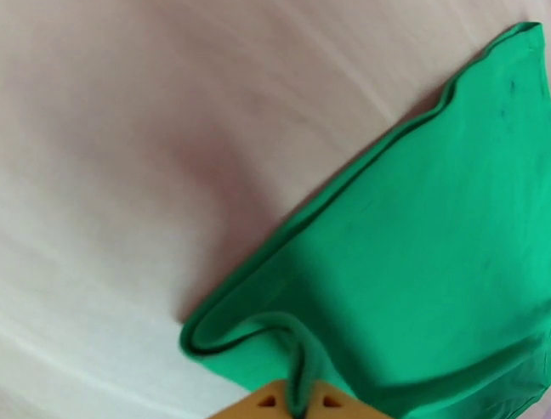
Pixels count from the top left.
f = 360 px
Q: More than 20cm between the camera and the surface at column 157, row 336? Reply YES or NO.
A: NO
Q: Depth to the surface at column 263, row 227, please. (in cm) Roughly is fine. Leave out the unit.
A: 15
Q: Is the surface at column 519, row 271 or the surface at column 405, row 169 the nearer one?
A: surface at column 405, row 169
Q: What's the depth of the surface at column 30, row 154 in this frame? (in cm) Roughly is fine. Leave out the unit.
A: 11
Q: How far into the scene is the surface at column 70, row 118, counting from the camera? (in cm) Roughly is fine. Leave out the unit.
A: 11
